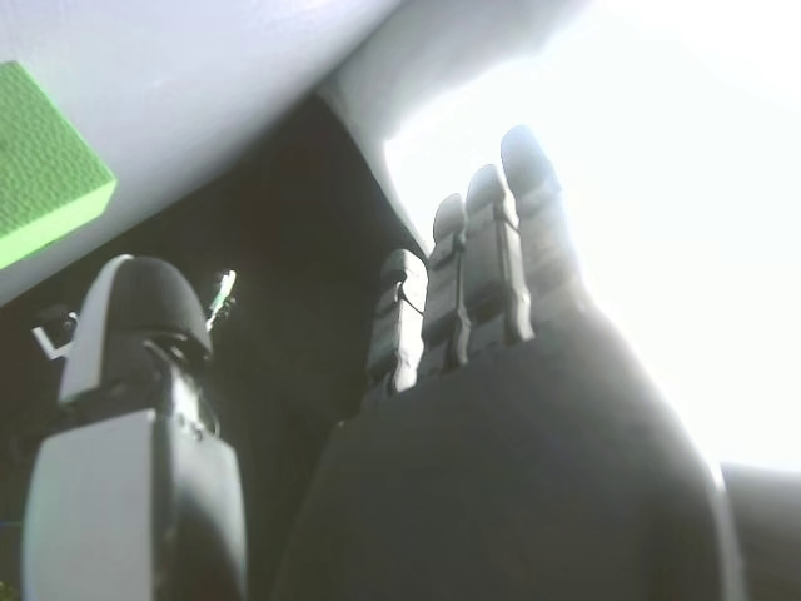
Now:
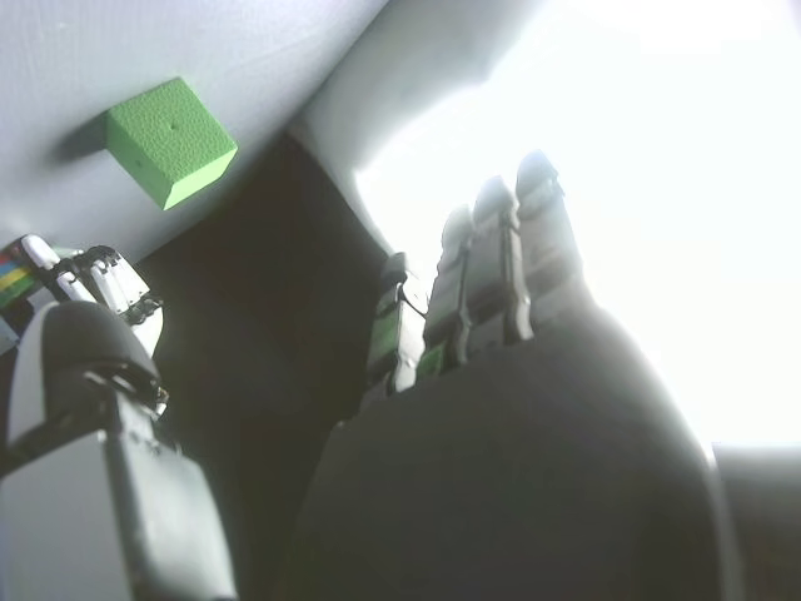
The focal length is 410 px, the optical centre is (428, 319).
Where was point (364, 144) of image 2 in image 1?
[398, 113]
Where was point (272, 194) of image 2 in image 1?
[294, 157]
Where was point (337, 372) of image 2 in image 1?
[348, 347]
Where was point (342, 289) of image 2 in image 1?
[359, 263]
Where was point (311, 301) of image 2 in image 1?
[326, 272]
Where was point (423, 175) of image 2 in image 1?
[457, 152]
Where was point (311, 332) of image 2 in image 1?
[324, 304]
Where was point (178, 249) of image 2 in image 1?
[193, 207]
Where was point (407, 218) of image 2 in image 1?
[435, 196]
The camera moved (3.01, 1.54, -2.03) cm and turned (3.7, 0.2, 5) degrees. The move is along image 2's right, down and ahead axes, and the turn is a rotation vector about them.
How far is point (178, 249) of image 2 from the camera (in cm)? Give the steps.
Same point in image 1: (193, 207)
Lens distortion: small
Without the rotation = (193, 207) rotated by (-3.7, -0.2, -5) degrees = (187, 255)
Disparity in x = 187 − 178 = 9 px, too small to triangulate
Estimated depth ≈ 87.3 cm
